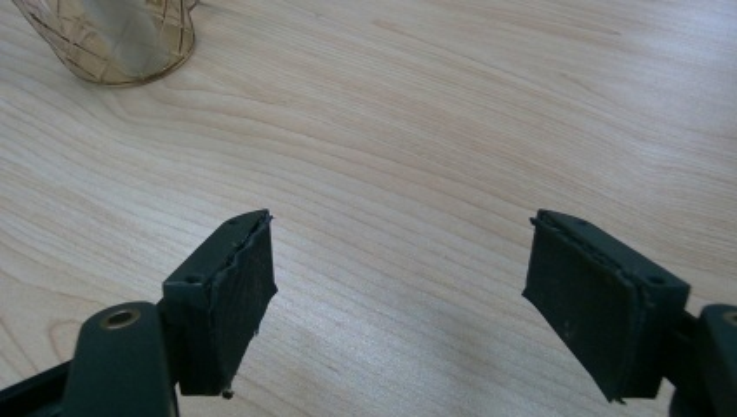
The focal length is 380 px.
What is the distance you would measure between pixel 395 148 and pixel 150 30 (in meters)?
0.14

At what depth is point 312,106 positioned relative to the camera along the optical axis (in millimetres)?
195

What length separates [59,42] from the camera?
0.18 m

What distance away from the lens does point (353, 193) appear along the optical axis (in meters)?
0.17

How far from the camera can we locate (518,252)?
5.91 inches

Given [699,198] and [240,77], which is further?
[240,77]

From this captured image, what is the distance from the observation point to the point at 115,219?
0.517ft

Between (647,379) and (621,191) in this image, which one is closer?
(647,379)

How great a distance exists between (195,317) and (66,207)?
14.0cm

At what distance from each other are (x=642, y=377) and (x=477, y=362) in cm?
6.5

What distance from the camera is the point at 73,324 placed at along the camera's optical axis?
5.26 inches

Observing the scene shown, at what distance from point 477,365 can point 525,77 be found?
6.24 inches

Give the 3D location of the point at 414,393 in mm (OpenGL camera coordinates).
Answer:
(15, -60, -122)

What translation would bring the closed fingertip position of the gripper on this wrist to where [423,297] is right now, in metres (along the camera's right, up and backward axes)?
(0.012, -0.027, -0.027)

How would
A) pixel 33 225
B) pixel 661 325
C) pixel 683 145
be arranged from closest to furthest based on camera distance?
pixel 661 325
pixel 33 225
pixel 683 145

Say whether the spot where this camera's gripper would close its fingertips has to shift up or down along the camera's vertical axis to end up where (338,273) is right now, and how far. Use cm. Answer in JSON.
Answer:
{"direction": "down", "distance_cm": 1.9}

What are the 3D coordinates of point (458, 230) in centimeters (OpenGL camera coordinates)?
(3.7, -0.9, -15.6)

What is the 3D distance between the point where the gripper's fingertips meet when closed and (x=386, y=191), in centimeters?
5.5

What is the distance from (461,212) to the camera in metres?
0.16

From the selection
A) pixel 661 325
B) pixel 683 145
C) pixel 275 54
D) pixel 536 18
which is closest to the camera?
pixel 661 325

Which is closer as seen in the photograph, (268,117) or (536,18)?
(268,117)

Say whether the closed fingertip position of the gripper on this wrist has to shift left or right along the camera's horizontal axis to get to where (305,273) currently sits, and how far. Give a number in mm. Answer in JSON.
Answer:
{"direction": "left", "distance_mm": 33}

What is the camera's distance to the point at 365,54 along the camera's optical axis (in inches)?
8.62

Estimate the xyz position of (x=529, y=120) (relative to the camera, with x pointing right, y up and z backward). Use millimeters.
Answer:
(82, 44, -190)

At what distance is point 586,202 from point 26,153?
0.843ft

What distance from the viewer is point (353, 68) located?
0.21 m

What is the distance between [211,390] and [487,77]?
0.655ft
